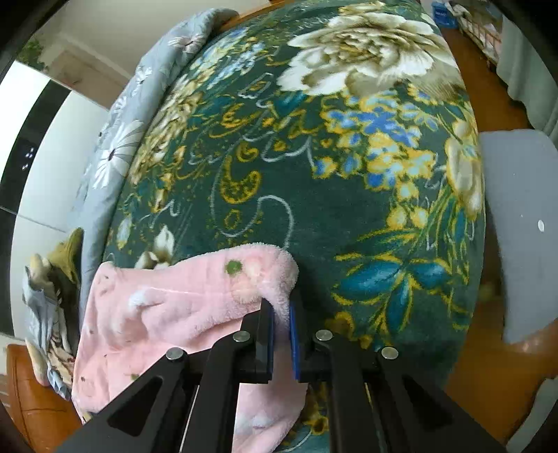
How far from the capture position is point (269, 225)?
16.1 cm

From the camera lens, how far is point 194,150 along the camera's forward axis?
24.0 centimetres

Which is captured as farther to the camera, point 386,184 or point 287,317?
point 386,184

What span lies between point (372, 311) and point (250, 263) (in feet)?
0.265

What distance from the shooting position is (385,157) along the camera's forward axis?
0.431ft

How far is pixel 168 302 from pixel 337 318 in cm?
12.7

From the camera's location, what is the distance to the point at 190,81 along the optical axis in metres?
0.366

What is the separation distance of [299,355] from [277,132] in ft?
0.591

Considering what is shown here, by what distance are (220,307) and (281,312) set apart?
4.7cm

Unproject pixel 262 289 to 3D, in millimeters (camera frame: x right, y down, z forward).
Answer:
(-9, 28, 115)

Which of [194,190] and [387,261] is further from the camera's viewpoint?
[194,190]

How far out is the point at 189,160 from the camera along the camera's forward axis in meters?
0.239

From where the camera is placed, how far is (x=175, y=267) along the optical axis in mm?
166

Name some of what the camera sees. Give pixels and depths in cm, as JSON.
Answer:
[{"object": "pink fleece garment", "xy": [167, 314], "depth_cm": 14.6}, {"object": "floral bed blanket", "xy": [314, 174], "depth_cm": 15.4}]

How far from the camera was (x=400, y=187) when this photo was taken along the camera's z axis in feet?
0.403

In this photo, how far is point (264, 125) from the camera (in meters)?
0.191

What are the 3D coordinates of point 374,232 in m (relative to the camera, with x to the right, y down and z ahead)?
(0.060, -0.003, 0.125)
